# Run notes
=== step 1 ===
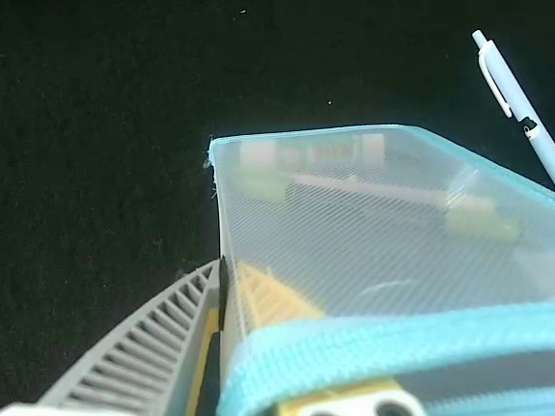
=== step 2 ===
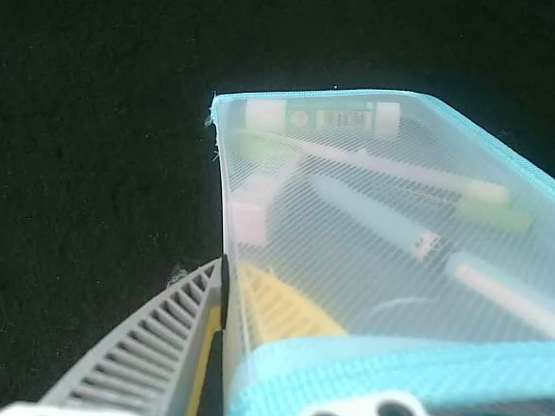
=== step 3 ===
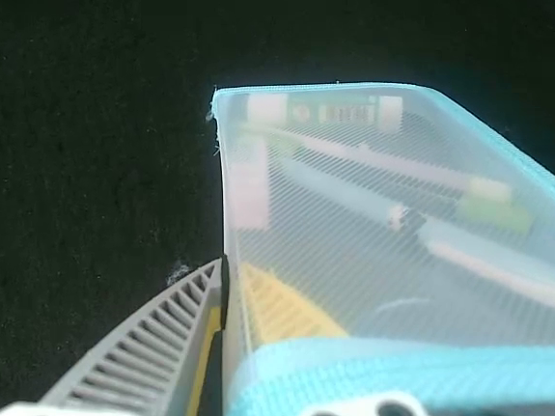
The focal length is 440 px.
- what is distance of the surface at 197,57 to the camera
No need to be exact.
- The surface at 197,57 sits about 0.36 meters away.
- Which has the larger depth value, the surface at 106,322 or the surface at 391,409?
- Farther: the surface at 106,322
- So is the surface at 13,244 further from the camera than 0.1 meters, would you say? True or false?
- true
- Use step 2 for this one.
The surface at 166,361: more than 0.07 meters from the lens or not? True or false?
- true
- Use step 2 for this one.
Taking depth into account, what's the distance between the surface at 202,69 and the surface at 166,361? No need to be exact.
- Estimated: 0.24 meters.
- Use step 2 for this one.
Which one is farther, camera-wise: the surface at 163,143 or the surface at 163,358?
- It's the surface at 163,143.
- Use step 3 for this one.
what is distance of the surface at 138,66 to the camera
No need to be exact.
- The surface at 138,66 sits about 0.35 meters away.
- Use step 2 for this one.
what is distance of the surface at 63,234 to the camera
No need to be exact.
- That's 0.27 meters.
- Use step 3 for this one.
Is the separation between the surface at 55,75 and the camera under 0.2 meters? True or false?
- false
